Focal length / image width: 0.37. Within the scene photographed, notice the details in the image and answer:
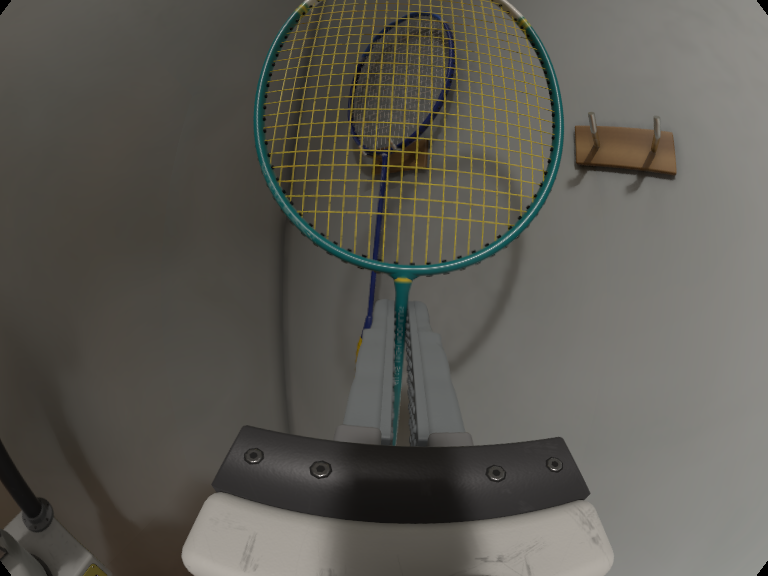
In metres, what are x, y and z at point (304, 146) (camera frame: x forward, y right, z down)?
(0.548, -0.173, -0.307)

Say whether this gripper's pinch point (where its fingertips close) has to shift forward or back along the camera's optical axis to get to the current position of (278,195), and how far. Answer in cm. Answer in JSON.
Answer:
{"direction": "back", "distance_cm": 2.2}

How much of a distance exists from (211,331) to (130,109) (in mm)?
508

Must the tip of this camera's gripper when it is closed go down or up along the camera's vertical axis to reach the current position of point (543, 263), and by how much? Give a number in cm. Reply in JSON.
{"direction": "up", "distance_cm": 3.8}

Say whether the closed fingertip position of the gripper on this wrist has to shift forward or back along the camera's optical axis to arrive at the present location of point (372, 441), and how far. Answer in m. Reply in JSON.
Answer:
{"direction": "back", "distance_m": 0.102}

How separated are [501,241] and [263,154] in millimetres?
145

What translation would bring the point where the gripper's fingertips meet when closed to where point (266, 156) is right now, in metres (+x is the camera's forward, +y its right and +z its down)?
(-0.022, -0.079, -0.092)

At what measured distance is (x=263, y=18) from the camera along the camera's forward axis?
0.421 metres

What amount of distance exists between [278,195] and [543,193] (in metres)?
0.151

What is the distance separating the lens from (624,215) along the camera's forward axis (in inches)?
7.03

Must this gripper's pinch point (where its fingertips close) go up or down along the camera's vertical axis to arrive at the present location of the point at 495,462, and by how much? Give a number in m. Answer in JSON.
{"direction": "down", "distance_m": 0.024}

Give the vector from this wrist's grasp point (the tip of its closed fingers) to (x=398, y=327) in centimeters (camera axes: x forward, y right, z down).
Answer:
(-1.3, -0.2, 0.7)

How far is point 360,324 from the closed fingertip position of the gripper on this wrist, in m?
0.285

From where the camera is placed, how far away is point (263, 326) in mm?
630

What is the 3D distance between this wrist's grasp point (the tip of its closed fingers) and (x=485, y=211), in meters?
0.178

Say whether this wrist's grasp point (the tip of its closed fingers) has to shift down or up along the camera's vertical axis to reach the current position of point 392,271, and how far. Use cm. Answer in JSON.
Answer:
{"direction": "up", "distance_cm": 2.3}

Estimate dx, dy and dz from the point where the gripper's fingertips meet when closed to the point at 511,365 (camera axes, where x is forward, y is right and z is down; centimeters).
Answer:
(10.3, 12.5, 6.7)

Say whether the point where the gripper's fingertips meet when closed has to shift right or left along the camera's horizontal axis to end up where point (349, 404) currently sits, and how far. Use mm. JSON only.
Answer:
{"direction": "left", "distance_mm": 20}

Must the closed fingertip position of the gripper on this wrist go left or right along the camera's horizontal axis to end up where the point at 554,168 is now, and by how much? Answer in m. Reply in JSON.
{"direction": "right", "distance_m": 0.092}

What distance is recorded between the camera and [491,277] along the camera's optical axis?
0.283m
